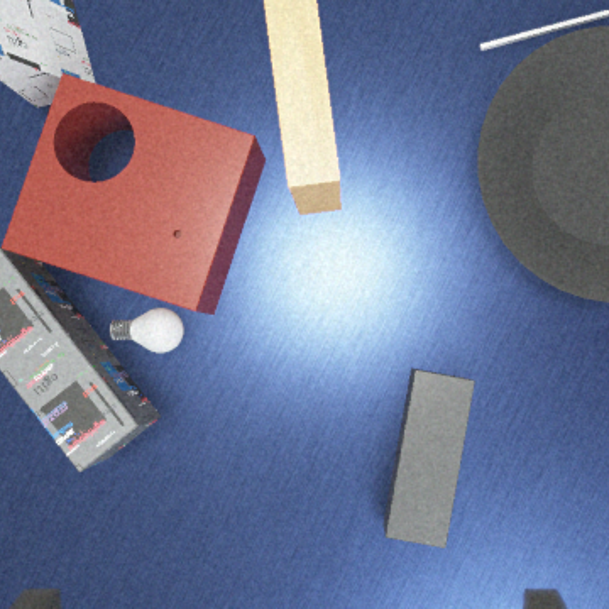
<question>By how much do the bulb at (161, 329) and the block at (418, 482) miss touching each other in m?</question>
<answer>0.133</answer>
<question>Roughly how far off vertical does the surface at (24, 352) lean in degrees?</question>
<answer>90</answer>
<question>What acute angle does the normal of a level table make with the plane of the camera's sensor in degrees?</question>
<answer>86</answer>
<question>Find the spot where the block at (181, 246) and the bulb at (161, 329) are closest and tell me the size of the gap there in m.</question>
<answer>0.004</answer>
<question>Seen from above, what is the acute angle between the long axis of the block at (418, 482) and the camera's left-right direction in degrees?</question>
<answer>79</answer>
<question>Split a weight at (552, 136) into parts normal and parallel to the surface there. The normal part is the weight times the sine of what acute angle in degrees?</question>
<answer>90</answer>
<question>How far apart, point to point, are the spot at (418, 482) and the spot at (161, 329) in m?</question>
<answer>0.166</answer>
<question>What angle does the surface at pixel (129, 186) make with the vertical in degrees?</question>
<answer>90</answer>
